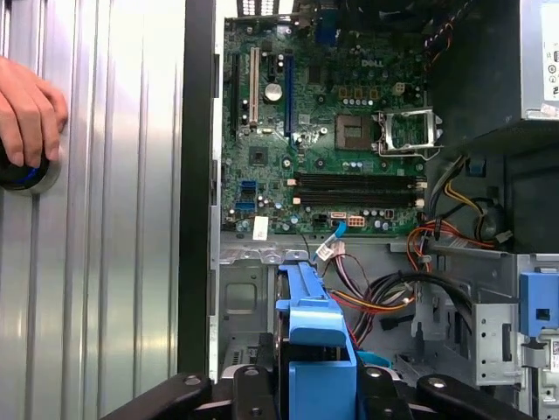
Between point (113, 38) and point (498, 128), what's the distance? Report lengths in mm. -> About 425 millimetres, straight-line.
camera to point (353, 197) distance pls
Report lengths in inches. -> Close to 15.6 inches.
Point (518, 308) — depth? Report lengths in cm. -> It's roughly 25.9 centimetres from the lens.
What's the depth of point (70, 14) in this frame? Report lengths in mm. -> Maybe 407 millimetres.
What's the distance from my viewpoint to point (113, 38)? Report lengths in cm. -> 40.9 centimetres from the camera.
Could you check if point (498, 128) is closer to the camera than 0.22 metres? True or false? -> false
